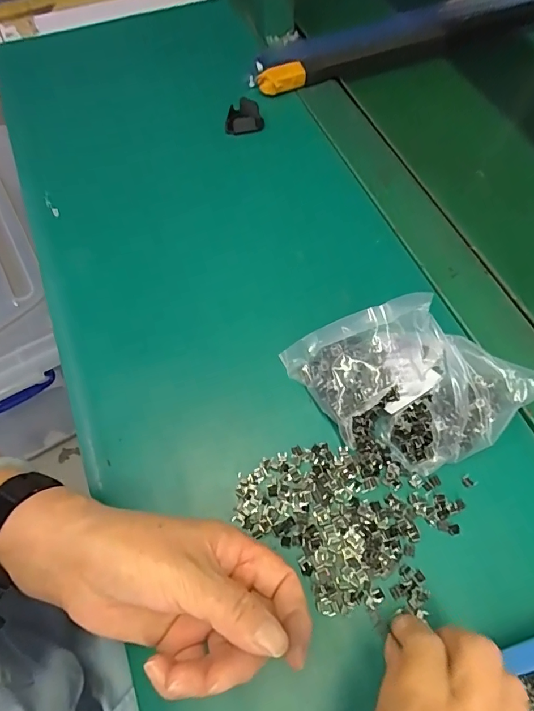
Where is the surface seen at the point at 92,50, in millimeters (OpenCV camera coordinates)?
(-227, -397, 578)

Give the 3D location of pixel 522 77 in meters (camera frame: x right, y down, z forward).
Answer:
(0.362, -0.392, 0.624)

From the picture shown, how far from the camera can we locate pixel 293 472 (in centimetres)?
30.4

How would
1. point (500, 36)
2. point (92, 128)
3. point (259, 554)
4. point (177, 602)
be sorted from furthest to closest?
point (92, 128) → point (500, 36) → point (259, 554) → point (177, 602)

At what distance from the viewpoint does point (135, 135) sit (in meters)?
0.822

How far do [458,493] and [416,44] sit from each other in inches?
19.52

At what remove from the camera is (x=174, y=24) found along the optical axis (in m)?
0.583

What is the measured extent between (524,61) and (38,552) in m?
0.764

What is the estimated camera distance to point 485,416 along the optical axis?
301 mm

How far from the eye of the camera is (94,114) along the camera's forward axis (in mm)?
728

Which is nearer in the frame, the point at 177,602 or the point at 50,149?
the point at 177,602

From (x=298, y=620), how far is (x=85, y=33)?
2.192 ft

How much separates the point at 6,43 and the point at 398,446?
2.149ft

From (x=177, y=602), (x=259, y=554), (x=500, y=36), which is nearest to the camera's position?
(x=177, y=602)

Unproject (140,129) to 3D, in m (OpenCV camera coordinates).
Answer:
(-0.229, -0.411, 0.808)

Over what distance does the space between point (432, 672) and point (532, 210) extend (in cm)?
39.3

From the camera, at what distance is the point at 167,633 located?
0.241 metres

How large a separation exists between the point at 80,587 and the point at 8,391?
0.633 m

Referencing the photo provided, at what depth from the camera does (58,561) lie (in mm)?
225

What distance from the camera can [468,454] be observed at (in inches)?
11.87

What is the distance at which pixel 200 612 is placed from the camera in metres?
0.211

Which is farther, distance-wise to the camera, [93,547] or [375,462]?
[375,462]

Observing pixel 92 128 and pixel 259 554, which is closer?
pixel 259 554
